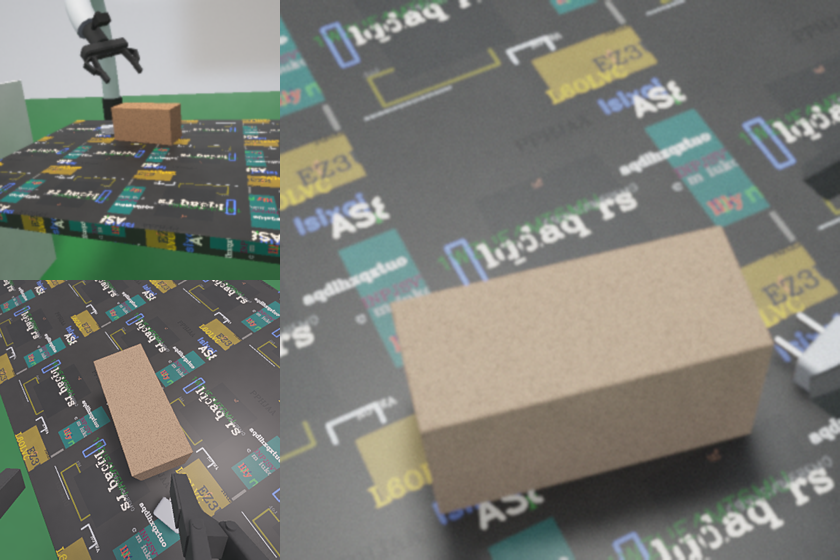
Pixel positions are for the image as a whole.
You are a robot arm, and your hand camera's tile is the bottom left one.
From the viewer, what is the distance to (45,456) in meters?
0.294

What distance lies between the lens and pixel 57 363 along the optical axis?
0.359 meters

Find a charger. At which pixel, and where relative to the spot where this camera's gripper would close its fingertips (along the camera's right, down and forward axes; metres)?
(165, 513), offset (0.060, 0.073, 0.101)

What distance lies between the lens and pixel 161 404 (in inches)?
8.24

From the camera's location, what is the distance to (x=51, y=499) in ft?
0.882

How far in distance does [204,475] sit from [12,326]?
1.613ft

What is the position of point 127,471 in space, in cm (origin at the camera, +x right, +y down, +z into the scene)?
(-1.8, 7.5, 27.0)

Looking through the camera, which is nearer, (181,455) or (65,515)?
(181,455)

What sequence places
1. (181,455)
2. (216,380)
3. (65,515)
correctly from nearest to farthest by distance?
(181,455) → (65,515) → (216,380)

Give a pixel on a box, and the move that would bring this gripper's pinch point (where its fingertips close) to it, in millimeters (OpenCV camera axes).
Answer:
[142,413], offset (31, -47, 84)

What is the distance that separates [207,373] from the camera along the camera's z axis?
1.020ft

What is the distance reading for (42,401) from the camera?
332mm

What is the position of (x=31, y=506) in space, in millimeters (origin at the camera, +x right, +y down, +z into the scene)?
(-505, 402, 869)

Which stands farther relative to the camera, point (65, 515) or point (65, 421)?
point (65, 421)

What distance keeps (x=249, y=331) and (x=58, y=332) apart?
0.372 m

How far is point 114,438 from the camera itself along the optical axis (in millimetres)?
291

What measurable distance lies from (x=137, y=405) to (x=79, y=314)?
0.309 m

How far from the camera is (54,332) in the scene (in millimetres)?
389

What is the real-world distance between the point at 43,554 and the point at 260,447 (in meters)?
0.947
